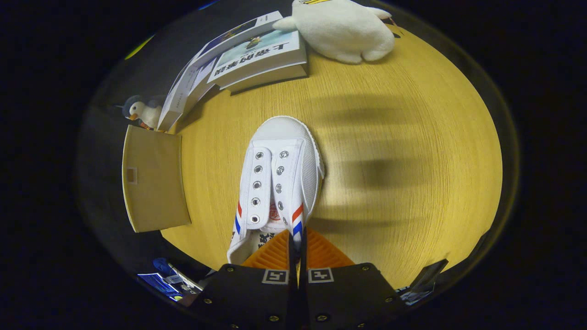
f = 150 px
Q1. Do you see a white canvas shoe anywhere?
A1. yes

Q2. Depth reading at the spot at pixel column 365, row 220 in cm?
A2. 16.8 cm

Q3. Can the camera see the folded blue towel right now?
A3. no

Q4. Give a pixel on the wooden worktop, and its distance along the optical axis in cm. Answer "can't see it" if you can't see it.
A4. column 404, row 137, 16.0 cm

